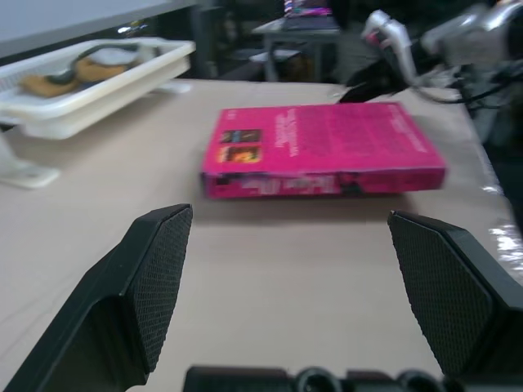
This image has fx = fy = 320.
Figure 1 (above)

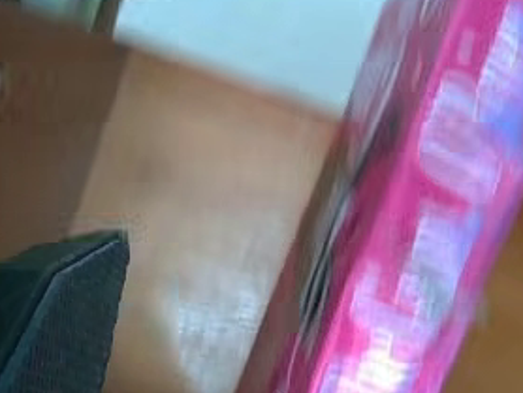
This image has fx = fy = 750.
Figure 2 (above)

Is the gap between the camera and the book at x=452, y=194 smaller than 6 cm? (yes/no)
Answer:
no
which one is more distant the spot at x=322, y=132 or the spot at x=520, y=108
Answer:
spot at x=322, y=132
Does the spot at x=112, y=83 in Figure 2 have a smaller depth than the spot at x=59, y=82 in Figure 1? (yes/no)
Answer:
yes
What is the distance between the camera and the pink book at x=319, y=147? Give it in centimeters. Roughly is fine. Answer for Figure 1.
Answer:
32
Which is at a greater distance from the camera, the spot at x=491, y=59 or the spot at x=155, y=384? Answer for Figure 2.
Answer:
spot at x=155, y=384
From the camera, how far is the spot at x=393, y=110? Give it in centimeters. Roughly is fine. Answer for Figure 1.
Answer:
37
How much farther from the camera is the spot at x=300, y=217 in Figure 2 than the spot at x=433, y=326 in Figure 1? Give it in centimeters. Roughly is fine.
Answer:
22
